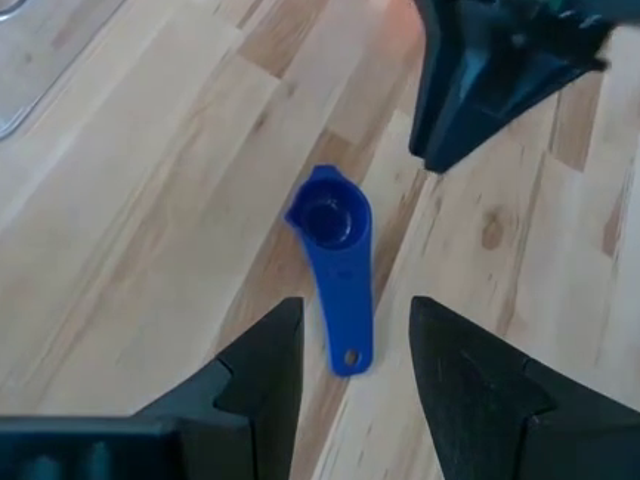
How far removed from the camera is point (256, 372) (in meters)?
0.069

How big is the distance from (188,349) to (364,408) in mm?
116

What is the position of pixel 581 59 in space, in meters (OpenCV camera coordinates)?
(0.100, -0.069, 0.181)

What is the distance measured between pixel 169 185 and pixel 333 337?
0.469 ft

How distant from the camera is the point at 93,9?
1.079 feet

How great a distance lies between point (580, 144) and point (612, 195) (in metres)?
0.054

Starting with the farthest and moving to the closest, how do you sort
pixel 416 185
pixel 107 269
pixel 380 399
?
pixel 416 185, pixel 380 399, pixel 107 269

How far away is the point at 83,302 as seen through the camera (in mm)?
274

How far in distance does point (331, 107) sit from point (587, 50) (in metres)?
0.209

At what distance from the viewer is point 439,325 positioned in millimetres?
89

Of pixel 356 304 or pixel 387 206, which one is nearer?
pixel 356 304

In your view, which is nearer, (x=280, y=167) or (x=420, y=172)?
(x=280, y=167)

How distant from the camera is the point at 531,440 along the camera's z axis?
58mm

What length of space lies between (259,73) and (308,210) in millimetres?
116

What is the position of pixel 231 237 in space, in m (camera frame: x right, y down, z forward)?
(-0.057, -0.002, 0.311)

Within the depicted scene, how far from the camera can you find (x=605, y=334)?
375mm

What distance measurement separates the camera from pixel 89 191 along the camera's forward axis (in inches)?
11.52

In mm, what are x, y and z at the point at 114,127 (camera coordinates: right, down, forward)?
(-133, -73, 309)

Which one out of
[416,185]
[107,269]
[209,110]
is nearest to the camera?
[107,269]

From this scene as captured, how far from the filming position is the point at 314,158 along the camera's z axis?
345 mm

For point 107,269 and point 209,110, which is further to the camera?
point 209,110

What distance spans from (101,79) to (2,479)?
33.0 centimetres

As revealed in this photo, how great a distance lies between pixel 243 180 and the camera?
0.324 meters
